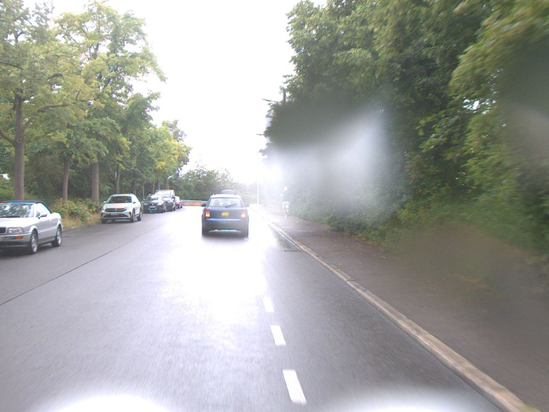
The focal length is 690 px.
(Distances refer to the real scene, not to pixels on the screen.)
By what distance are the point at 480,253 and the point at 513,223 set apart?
9.25 feet

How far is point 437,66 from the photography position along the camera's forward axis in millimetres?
15413

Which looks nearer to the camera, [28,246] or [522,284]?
[522,284]

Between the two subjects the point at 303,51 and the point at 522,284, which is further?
the point at 303,51

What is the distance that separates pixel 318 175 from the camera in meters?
25.8

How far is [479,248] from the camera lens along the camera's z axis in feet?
42.0

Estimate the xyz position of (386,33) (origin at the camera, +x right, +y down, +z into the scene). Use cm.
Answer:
(168, -246, 1039)

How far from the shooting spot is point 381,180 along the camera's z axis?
16785 millimetres

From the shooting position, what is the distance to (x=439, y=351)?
6.86 metres

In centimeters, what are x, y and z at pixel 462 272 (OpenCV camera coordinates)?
(337, 113, 1258)

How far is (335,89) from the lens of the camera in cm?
1731

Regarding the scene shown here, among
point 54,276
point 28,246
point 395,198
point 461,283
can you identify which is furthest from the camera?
point 28,246

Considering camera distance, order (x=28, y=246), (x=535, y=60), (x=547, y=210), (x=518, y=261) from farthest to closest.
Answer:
(x=28, y=246)
(x=518, y=261)
(x=547, y=210)
(x=535, y=60)

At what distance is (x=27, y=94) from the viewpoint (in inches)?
963

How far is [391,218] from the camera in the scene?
1641cm

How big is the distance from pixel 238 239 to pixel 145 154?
3574cm

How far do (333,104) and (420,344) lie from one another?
35.9ft

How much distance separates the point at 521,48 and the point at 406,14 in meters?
4.12

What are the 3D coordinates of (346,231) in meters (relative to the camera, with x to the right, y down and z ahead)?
(2.61, 0.89, 25.20)

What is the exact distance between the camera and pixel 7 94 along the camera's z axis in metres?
21.8

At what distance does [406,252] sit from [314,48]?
5224 mm

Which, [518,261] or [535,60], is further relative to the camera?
[518,261]

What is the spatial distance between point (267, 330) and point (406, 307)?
215cm
